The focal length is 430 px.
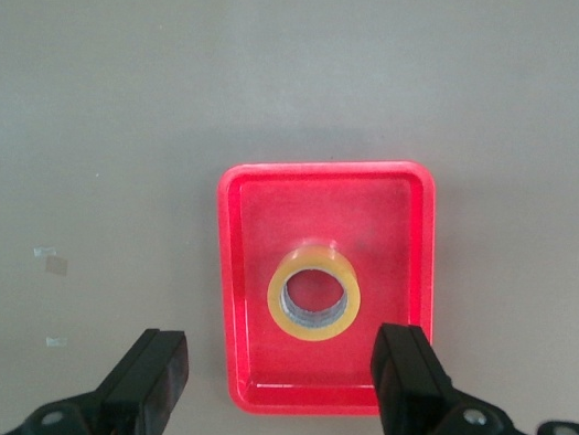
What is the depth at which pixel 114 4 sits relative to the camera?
0.533 meters

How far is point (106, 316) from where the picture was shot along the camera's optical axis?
61.2 centimetres

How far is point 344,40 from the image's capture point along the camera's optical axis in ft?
1.676

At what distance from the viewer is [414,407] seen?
0.147 metres

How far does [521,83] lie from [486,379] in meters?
0.390

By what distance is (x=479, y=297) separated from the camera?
0.552m

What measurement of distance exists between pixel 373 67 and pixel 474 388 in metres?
0.447

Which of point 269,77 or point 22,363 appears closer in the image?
point 269,77

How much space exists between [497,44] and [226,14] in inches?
13.11

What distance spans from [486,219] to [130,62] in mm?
496

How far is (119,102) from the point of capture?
55.4cm

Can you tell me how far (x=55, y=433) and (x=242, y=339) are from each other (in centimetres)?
48.4

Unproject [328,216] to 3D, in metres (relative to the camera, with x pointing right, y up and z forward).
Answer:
(0.050, 0.001, 0.553)

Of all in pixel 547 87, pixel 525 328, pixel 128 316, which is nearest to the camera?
pixel 547 87

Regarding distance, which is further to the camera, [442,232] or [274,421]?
[274,421]

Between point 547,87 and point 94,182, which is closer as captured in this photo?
point 547,87

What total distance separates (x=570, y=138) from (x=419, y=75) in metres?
0.203

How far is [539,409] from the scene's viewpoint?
0.572m

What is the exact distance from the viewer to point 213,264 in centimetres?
58.2

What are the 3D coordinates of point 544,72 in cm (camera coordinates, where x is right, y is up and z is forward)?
(30.9, 17.6, 49.2)

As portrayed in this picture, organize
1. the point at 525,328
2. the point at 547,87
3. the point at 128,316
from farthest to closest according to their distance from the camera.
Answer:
the point at 128,316
the point at 525,328
the point at 547,87

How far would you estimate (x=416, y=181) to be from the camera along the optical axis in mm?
514

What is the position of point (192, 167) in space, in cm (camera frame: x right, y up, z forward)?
(-12.6, 6.6, 56.0)
